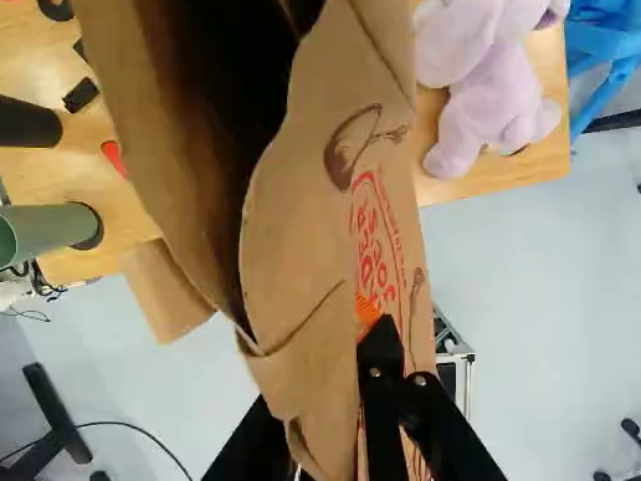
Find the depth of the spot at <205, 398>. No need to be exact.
151 centimetres.
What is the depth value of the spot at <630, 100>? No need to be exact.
109 centimetres.
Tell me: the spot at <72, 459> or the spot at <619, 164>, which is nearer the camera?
The spot at <619, 164>.
